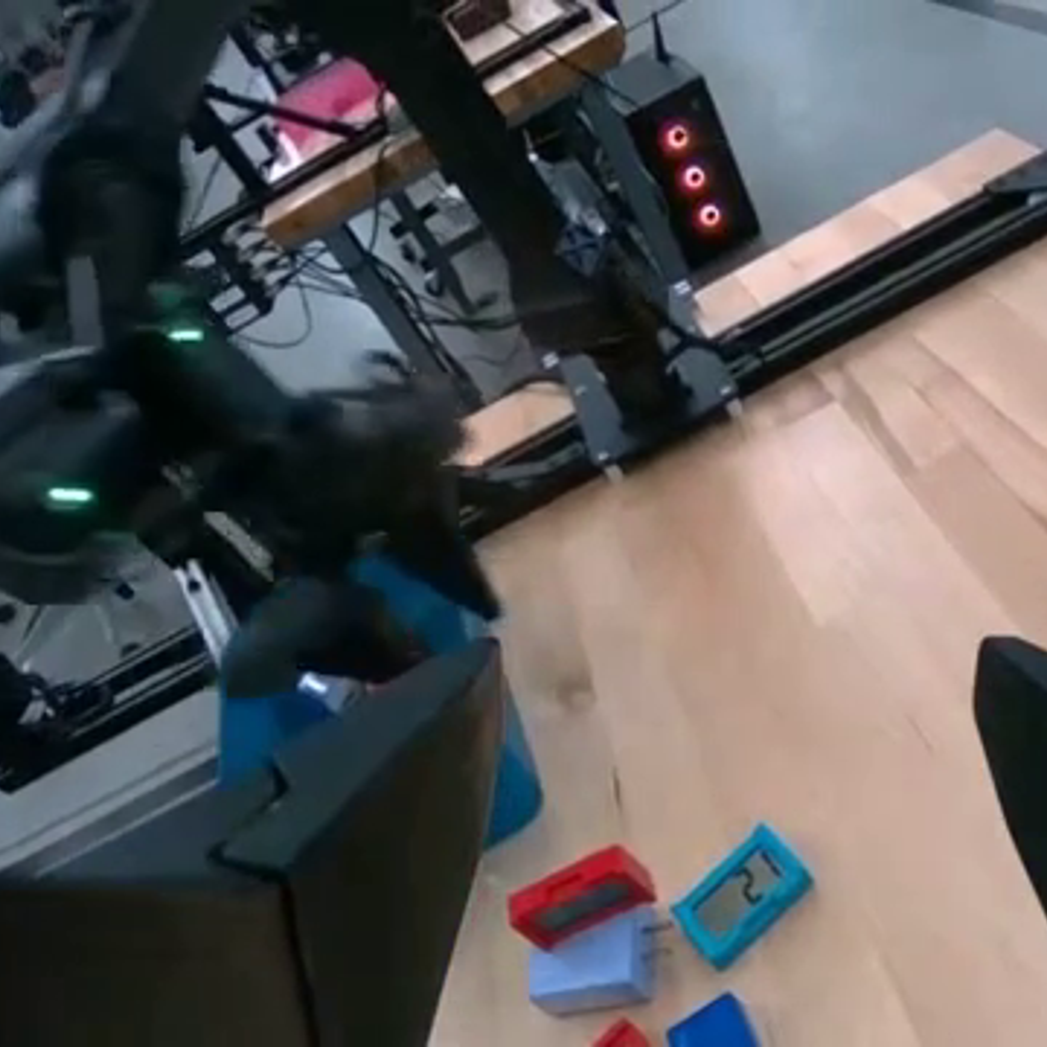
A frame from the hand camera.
**For my lab report, what is the width of the small blue digital clock located at (757, 885)?
(1) 7.8 centimetres
(2) 3.6 centimetres**
(2)

**What is the longest dimension of the small blue digital clock located at (757, 885)?
(1) 6.3 centimetres
(2) 3.3 centimetres**
(1)

**Depth to the small blue digital clock located at (757, 885), please.
(1) 45.7 centimetres
(2) 24.7 centimetres**
(1)

